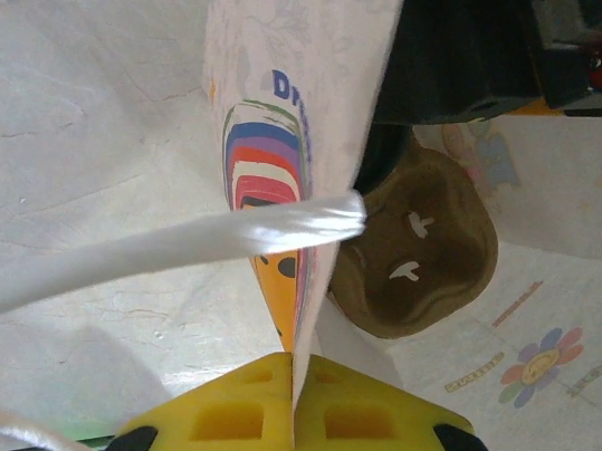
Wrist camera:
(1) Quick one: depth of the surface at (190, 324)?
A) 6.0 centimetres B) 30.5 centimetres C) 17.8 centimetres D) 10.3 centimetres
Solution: B
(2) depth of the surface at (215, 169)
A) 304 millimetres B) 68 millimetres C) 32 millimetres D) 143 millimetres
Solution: A
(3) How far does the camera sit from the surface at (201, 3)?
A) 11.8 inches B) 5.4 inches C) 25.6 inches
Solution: A
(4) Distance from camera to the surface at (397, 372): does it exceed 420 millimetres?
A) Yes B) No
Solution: B
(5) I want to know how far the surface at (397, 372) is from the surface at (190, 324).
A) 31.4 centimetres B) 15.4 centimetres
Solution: B
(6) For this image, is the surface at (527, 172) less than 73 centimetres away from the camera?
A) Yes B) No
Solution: A
